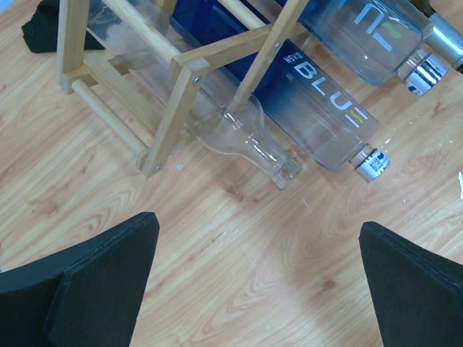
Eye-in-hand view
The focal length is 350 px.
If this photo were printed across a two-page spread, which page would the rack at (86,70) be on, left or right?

Left.

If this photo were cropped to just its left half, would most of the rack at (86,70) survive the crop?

Yes.

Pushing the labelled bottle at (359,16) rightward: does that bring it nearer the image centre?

No.

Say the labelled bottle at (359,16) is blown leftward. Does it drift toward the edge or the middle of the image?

The middle.

